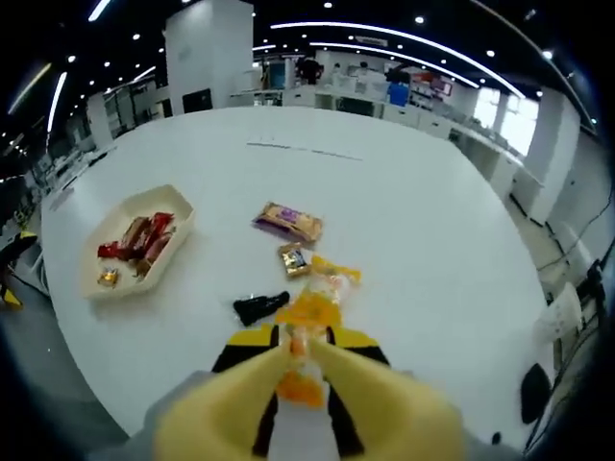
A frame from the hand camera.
[INFO] the spot at (165, 137) z distance from camera: 0.624 m
[INFO] sensor-to-spot at (302, 181) distance: 0.333 m
[INFO] the spot at (201, 318) compared to the spot at (169, 191), nearer: The spot at (201, 318)
[INFO] distance from camera to the spot at (427, 350): 0.142 m
